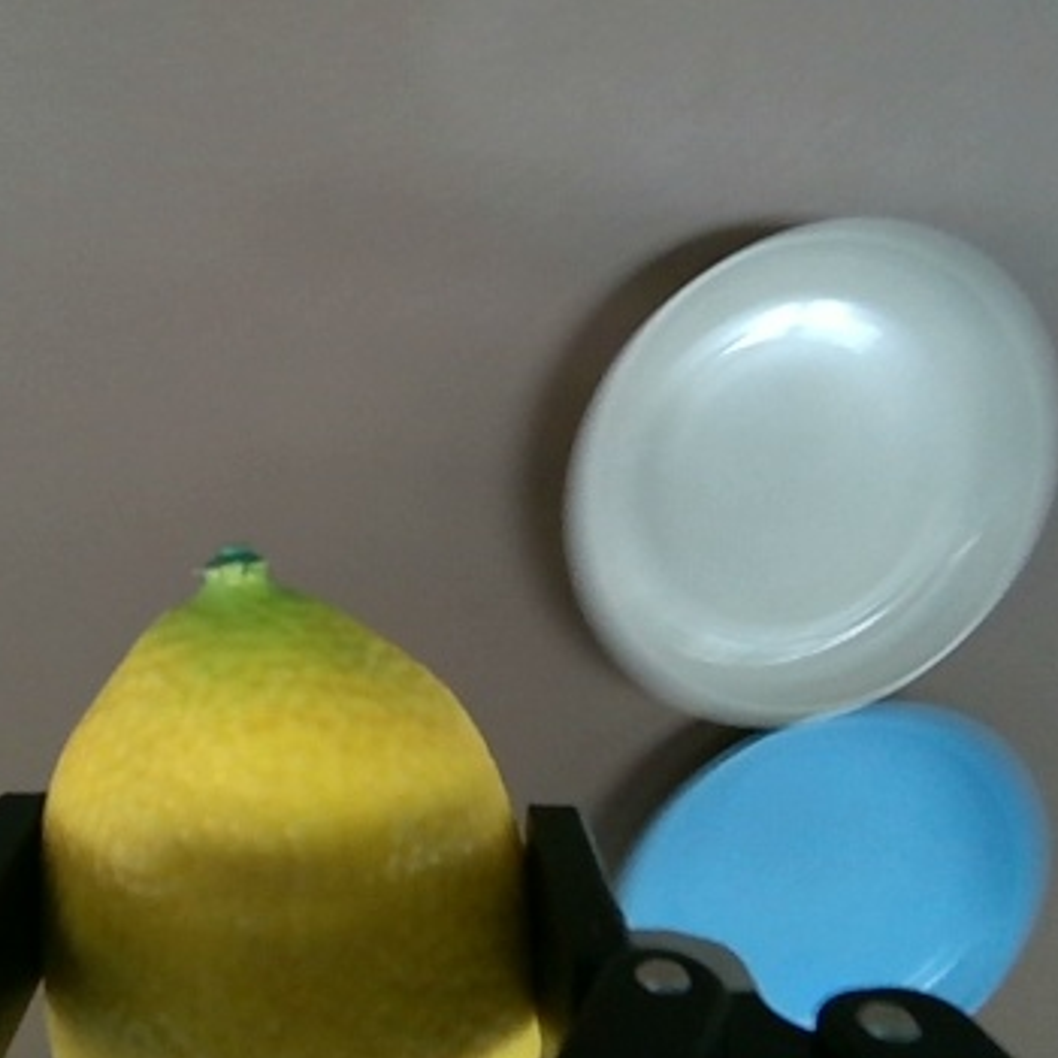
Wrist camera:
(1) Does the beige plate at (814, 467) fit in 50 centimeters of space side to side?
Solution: Yes
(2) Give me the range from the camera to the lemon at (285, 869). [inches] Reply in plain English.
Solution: Seen from the camera, the lemon at (285, 869) lies at a depth of 4.7 inches.
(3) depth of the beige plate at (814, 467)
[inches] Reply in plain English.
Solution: The z-distance from the camera to the beige plate at (814, 467) is 18.2 inches.
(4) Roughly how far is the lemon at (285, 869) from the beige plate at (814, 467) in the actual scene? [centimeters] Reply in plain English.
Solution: The distance separating the lemon at (285, 869) and the beige plate at (814, 467) is roughly 39.1 centimeters.
